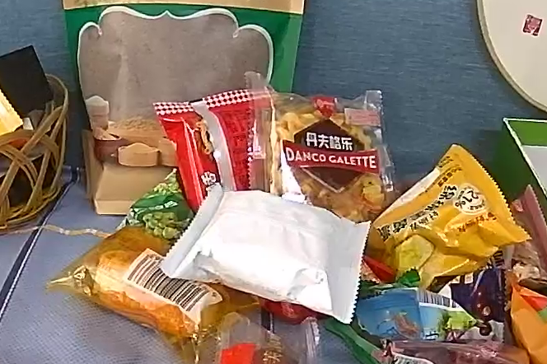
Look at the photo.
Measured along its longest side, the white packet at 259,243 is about 0.093 m.
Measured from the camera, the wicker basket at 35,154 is 0.402 m away.
